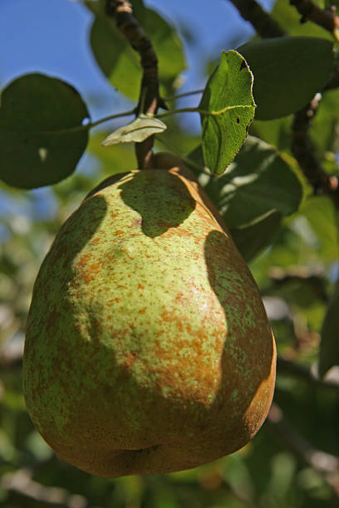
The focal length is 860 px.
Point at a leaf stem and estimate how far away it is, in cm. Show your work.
Location: (110, 118)
Opposite edges: (83, 126), (135, 109)
Apparent size = √((135 − 83)² + (126 − 109)²) = 55 px
True size ≈ 2.0 cm
Depth = focal length × true size / apparent size = 860 × 2.0 / 55 = 31.3 cm
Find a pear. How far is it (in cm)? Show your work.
Location: (145, 330)
Opposite edges: (145, 472), (155, 156)
Apparent size = √((155 − 145)² + (472 − 156)²) = 316 px
True size ≈ 9.0 cm
Depth = focal length × true size / apparent size = 860 × 9.0 / 316 = 24.5 cm
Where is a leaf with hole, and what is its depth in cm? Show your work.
Location: (226, 111)
Opposite edges: (217, 173), (235, 51)
Apparent size = √((235 − 217)² + (173 − 51)²) = 123 px
True size ≈ 3.8 cm
Depth = focal length × true size / apparent size = 860 × 3.8 / 123 = 26.6 cm
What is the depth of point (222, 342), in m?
0.239
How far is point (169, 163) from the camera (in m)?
0.310
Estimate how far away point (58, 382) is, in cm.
24.0
